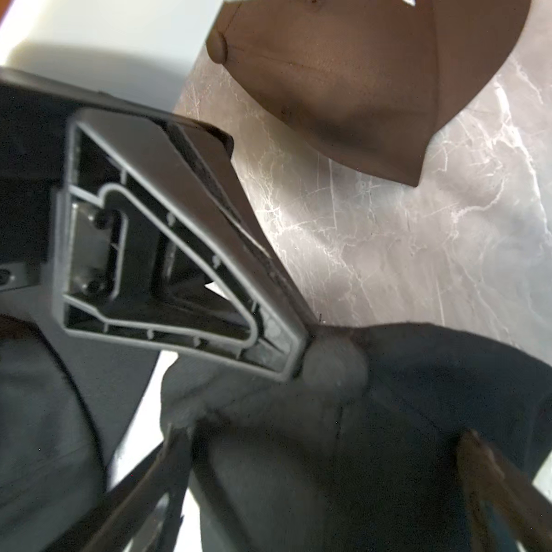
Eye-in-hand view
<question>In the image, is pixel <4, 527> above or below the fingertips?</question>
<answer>Pixel <4, 527> appears below the fingertips in the image.</answer>
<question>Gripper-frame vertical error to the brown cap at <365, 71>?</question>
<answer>It's 103 mm up.</answer>
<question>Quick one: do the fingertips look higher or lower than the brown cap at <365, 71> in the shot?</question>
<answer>The fingertips are lower in the shot.</answer>
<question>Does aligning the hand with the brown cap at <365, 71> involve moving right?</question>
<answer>Yes.</answer>
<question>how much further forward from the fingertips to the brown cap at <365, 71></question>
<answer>144 mm or so.</answer>
